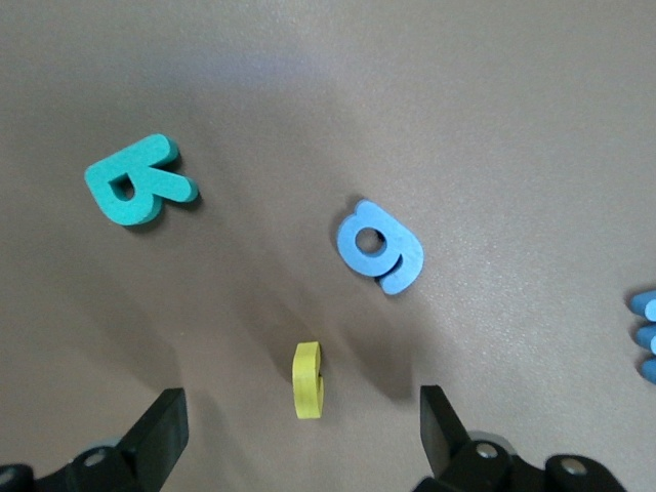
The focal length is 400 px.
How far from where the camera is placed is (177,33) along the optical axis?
14.0 cm

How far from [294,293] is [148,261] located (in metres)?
0.058

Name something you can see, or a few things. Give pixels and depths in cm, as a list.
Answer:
- small yellow letter [309,380]: 13.4 cm

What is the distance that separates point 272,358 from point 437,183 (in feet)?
0.302

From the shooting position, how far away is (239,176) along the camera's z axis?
0.147m

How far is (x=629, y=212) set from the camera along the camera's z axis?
0.146 m

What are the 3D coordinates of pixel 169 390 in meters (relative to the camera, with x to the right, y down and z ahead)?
(-0.058, 0.052, 0.143)

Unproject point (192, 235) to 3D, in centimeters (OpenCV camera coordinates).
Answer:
(-5.2, -0.5, 15.1)

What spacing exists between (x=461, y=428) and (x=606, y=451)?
90 millimetres

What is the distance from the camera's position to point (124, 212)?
0.142 meters

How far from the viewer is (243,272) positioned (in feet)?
0.499

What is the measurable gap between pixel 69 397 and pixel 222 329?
7.2 centimetres

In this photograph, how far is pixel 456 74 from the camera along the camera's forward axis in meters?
0.140

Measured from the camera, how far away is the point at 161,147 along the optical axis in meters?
0.138

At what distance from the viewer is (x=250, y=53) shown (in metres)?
0.141
